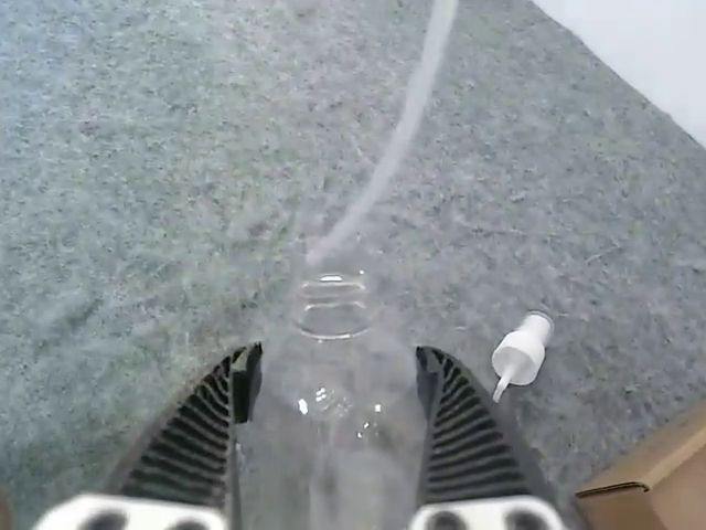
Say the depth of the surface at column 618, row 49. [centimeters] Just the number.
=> 44.0
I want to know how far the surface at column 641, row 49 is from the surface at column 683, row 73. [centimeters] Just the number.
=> 4.1
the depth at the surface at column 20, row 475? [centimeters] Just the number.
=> 21.1
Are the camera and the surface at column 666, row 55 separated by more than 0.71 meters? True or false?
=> false
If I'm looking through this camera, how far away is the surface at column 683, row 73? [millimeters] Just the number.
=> 412
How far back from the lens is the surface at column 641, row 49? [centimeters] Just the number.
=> 42.7
